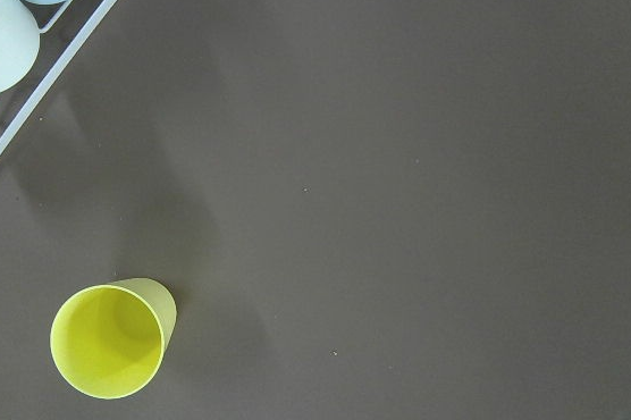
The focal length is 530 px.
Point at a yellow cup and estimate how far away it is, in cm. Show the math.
Pixel: (111, 332)
Opposite edges: (104, 285), (126, 395)
Size in the image = √((126 - 104)² + (395 - 285)²) = 112 px
Physical size ≈ 8.3 cm
Distance = focal length · physical size / size in the image = 530 · 8.3 / 112 = 39.3 cm
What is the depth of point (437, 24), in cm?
40.5
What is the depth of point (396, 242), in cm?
41.4
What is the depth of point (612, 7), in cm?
40.0
